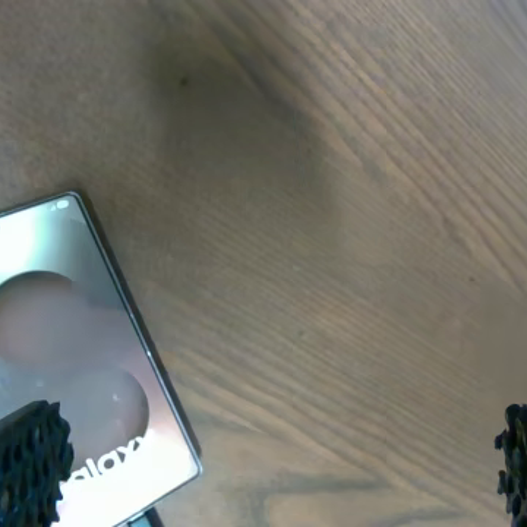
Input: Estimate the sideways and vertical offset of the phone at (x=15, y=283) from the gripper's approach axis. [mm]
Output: left: 130, then down: 32
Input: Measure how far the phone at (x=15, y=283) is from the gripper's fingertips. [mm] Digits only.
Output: 182
